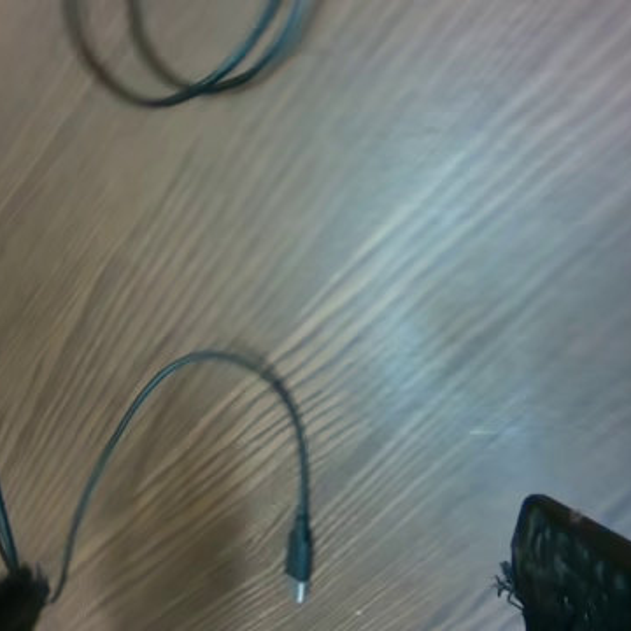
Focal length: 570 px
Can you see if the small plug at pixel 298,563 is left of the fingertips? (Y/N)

N.

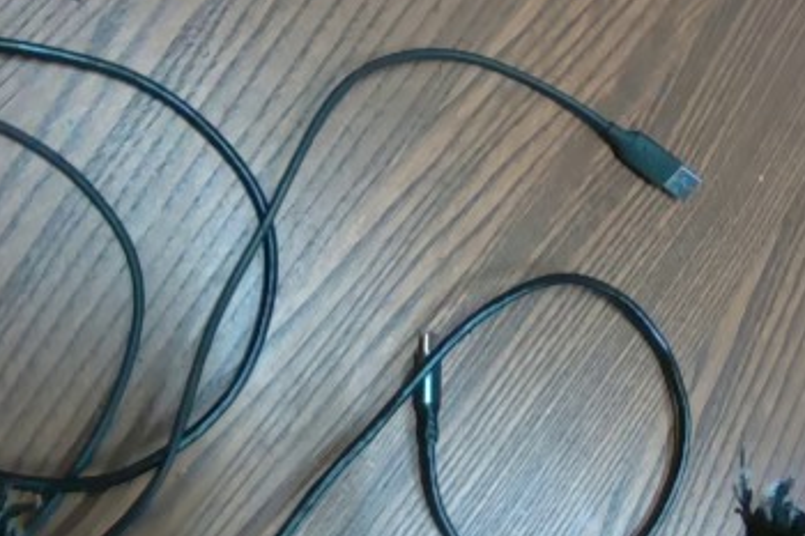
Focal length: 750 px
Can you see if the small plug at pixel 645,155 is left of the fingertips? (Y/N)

N.

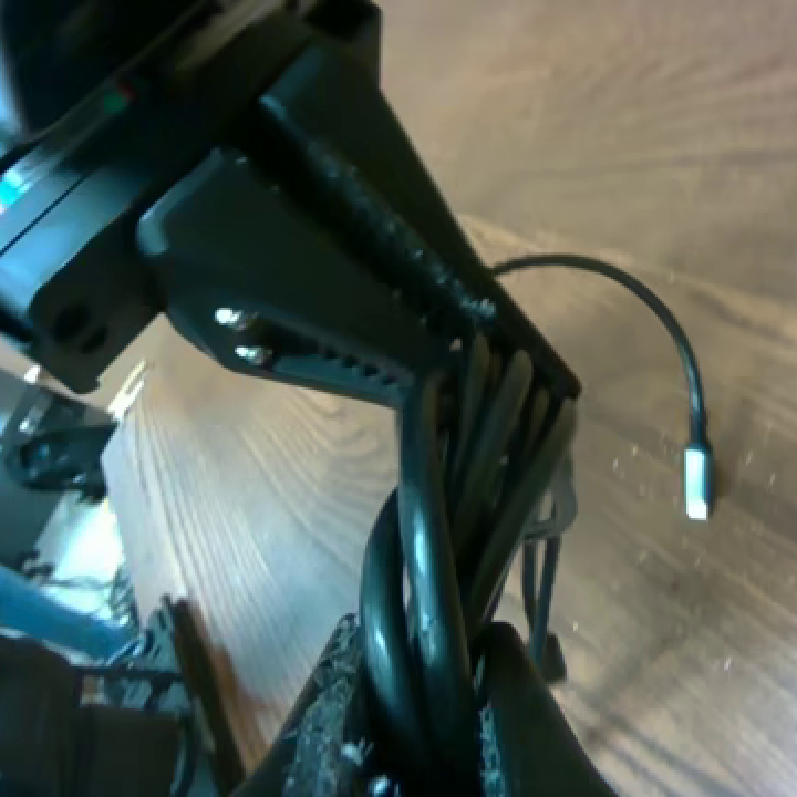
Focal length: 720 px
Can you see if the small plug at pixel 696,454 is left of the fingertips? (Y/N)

N.

